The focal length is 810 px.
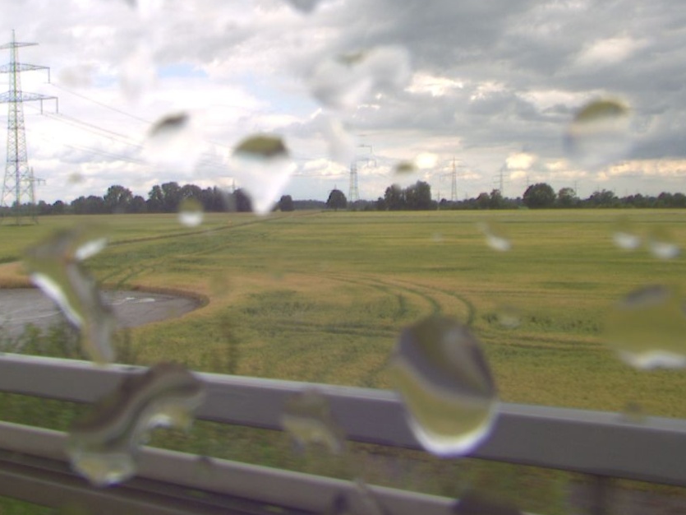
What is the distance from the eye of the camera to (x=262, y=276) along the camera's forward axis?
207 feet

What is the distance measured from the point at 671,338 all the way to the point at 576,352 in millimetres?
6031

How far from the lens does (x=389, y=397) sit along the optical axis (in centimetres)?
2278

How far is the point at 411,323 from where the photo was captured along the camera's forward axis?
36.3 m

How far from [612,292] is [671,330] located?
45.2 ft

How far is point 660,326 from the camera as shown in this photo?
36.9 m

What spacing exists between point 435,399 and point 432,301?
962 inches

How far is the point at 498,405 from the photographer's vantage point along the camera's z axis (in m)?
22.2

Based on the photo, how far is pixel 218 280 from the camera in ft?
192

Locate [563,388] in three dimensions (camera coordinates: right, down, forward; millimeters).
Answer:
(6352, 3634, 24123)

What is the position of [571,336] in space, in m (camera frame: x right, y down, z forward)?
(9.22, 3.07, 33.89)

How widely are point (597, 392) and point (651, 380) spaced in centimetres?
226

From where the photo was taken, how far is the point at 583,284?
5444 cm

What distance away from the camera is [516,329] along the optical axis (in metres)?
36.5

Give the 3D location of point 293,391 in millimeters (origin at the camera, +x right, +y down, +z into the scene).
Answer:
(-1486, 3798, 23899)

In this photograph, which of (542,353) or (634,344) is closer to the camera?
(542,353)

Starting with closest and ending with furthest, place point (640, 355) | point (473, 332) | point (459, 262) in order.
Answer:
point (640, 355), point (473, 332), point (459, 262)

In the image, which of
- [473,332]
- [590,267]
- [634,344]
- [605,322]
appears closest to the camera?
[634,344]

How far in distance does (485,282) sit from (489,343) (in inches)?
961

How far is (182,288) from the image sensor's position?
5784 centimetres

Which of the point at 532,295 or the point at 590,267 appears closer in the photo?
the point at 532,295

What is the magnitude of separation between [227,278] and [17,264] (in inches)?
964
